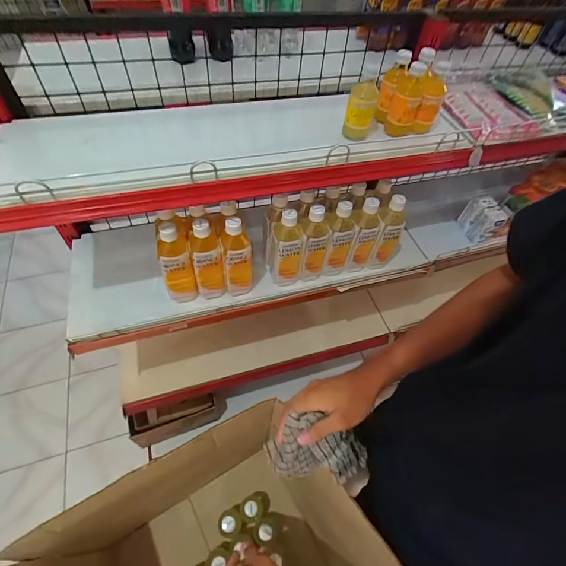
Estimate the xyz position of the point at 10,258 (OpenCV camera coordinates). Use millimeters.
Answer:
(-1309, -118, 1595)

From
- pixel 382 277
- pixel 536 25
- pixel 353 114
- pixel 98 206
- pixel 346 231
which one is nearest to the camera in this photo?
pixel 98 206

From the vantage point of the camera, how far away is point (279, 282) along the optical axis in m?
0.797

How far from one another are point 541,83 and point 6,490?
207.6cm

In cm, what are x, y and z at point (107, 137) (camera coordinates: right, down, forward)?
(-34.5, -28.6, 65.1)

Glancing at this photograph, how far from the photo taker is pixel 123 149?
0.678 m

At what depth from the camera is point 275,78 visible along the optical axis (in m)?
0.753

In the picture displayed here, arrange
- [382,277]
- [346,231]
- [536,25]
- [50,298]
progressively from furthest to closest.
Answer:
[50,298]
[536,25]
[382,277]
[346,231]

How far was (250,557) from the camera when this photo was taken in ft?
1.625

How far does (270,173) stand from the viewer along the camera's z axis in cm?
57.8

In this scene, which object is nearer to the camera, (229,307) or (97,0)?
(229,307)

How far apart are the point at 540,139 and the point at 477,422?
26.72 inches

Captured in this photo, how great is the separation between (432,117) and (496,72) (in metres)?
0.373

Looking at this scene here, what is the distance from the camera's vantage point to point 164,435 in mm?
1111

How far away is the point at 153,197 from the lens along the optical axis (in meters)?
0.527

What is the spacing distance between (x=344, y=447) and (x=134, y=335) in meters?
0.491

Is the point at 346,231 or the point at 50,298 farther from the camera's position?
the point at 50,298

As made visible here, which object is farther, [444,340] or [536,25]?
[536,25]

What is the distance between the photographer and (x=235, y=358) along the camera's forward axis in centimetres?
103.4

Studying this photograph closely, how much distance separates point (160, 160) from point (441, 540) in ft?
2.639

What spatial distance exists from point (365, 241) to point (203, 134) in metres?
0.422

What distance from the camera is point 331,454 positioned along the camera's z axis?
0.429 metres

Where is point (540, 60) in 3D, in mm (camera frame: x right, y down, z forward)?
(694, -598, 892)
